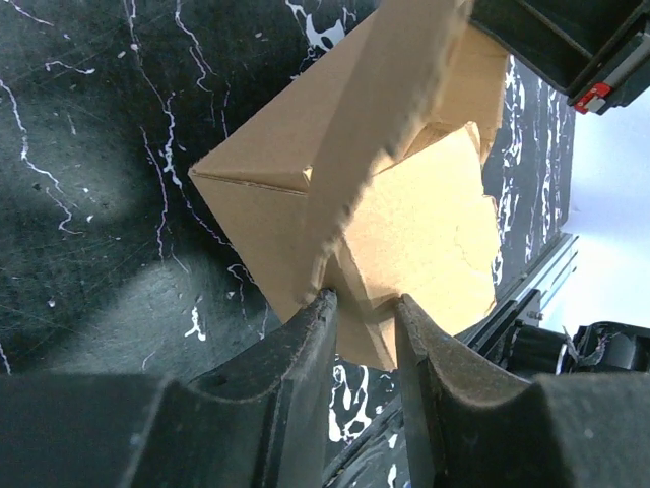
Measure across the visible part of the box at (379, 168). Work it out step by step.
Real span: about 11.3 cm
Opposite edges: (300, 77), (494, 301)
Apparent span = sqrt((494 - 300)^2 + (301 - 77)^2) = 296 px
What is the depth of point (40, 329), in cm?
13.8
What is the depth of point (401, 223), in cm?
13.6
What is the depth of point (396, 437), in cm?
34.5
